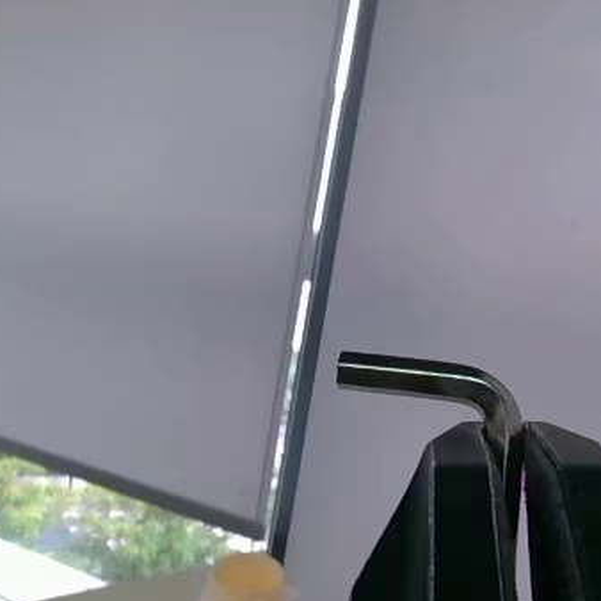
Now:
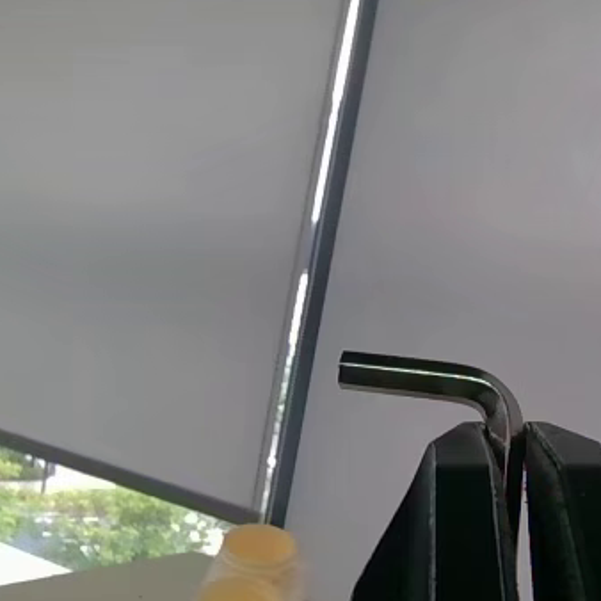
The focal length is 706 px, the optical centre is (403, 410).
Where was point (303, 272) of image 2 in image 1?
[305, 279]
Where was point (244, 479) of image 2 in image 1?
[248, 490]
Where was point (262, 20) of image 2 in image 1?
[259, 21]
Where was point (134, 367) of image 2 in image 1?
[140, 375]
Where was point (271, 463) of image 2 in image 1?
[275, 473]
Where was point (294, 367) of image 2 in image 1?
[297, 375]
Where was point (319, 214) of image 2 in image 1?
[320, 220]
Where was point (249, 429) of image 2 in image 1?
[254, 438]
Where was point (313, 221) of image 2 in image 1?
[315, 227]
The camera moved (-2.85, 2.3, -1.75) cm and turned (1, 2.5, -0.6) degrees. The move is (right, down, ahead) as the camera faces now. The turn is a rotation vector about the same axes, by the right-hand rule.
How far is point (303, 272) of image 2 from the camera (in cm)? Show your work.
Match in image 1: (305, 279)
Lens distortion: small
Without the rotation = (305, 279) rotated by (-1, -2.5, 0.6) degrees = (275, 290)
Shift in x = 275 - 303 = -28 px
Pixels from centre = 275 - 403 = -128 px
Depth = (focal length × move right - pixels from centre × move ahead) / shift = (706 × (-2.85) - (-128) × (-1.75)) / (-28) = (-2012.1 - 224) / (-28) = -2236.1 / (-28) = 79.9 cm
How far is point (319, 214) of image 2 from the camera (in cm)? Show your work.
Match in image 1: (320, 220)
Lens distortion: small
Without the rotation = (320, 220) rotated by (-1, -2.5, 0.6) degrees = (291, 231)
Shift in x = 291 - 319 = -28 px
Pixels from centre = 291 - 403 = -112 px
Depth = (focal length × move right - pixels from centre × move ahead) / shift = (706 × (-2.85) - (-112) × (-1.75)) / (-28) = (-2012.1 - 196) / (-28) = -2208.1 / (-28) = 78.9 cm
